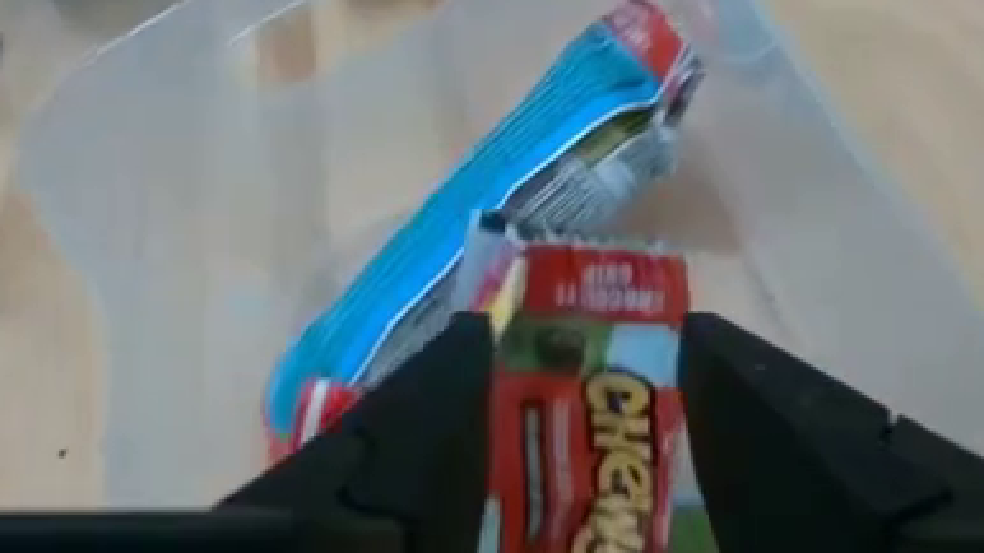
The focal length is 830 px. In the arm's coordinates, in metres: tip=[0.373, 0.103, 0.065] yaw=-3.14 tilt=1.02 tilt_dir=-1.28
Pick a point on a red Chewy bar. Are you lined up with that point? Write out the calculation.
Red Chewy bar: pixel (574, 454)
Going straight down, the gripper lands at: (595, 352)
Offset right in the picture ≈ -0.004 m
Offset up in the picture ≈ -0.013 m
Picture right, in the arm's axes = (cos(yaw), sin(yaw)) = (cos(-3.14), sin(-3.14)) = (-1.000, -0.002)
Picture up, in the arm's axes = (-sin(yaw), cos(yaw)) = (0.002, -1.000)
Move = offset right * picture right + offset up * picture up = -0.004 * (-1.000, -0.002) + (-0.013) * (0.002, -1.000) = (0.004, 0.013) m
Goal = tip + move = (0.373, 0.103) + (0.004, 0.013) = (0.377, 0.116) m
Distance to move = sqrt(0.004^2 + 0.013^2) = 0.014 m
Lined up (within 0.02 m)? 0.014 < 0.02, so yes
